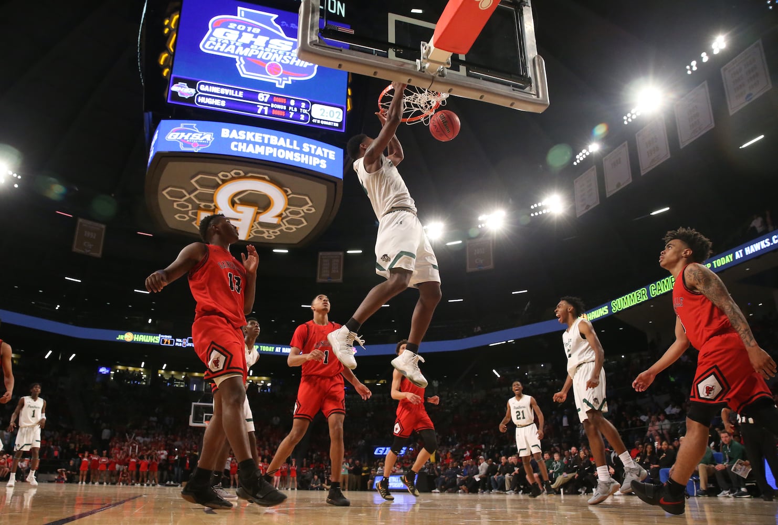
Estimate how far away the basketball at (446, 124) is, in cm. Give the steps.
Edge pixels: (444, 109), (444, 142)
Actual size ≈ 32.0 cm
Apparent size = 142 - 109 = 33 px
Focal length ≈ 540 px
Distance = focal length × actual size / apparent size = 540 × 32.0 / 33 = 523.6 cm
